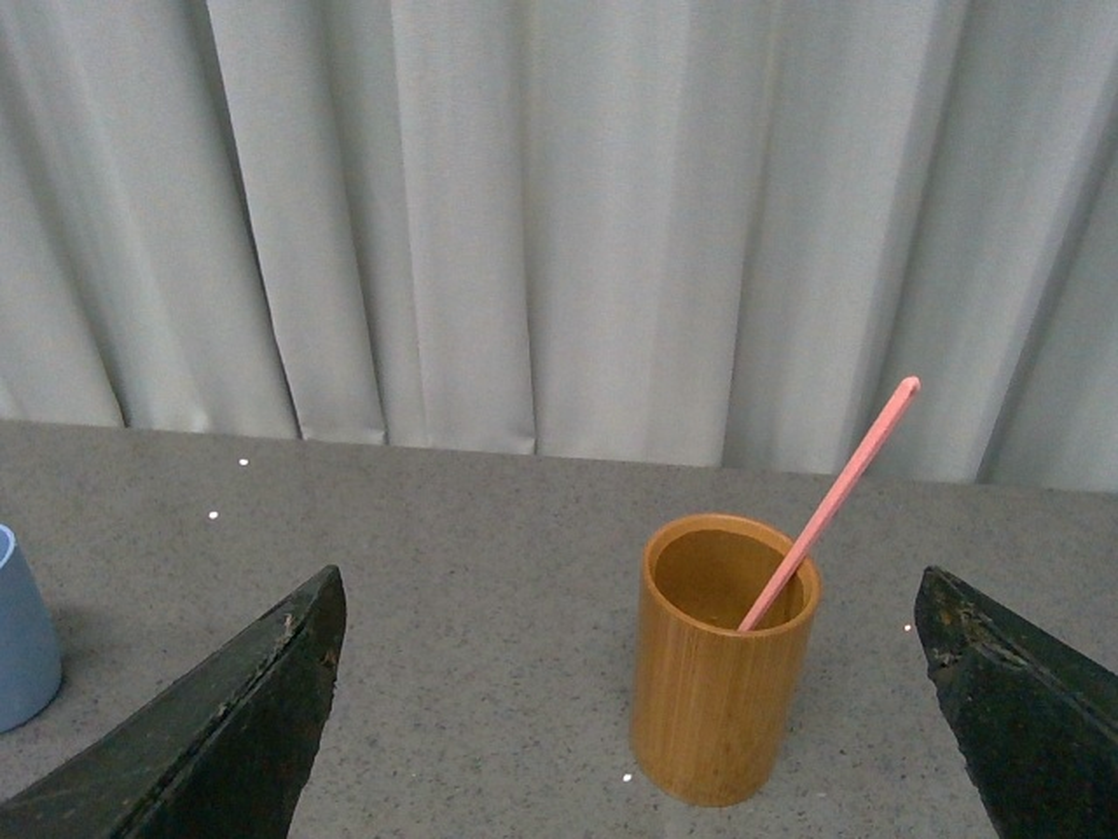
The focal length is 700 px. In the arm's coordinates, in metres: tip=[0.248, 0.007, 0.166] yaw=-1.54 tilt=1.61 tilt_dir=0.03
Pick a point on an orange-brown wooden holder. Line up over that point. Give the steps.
Orange-brown wooden holder: at (720, 658)
Spot straight below the gripper: below the image
Error right in the image ~ 0.057 m
Error up in the image ~ 0.143 m
Image right, in the arm's axes = (cos(yaw), sin(yaw)) = (cos(-1.54), sin(-1.54)) = (0.031, -1.000)
Image up, in the arm's axes = (-sin(yaw), cos(yaw)) = (1.000, 0.031)
Move = error right * image right + error up * image up = 0.057 * (0.031, -1.000) + 0.143 * (1.000, 0.031) = (0.145, -0.053) m
New position = tip + move = (0.248, 0.007) + (0.145, -0.053) = (0.393, -0.046) m
Length of the move = sqrt(0.145**2 + (-0.053)**2) = 0.154 m
Lined up before the move (within 0.02 m)? 0.154 >= 0.02, so no
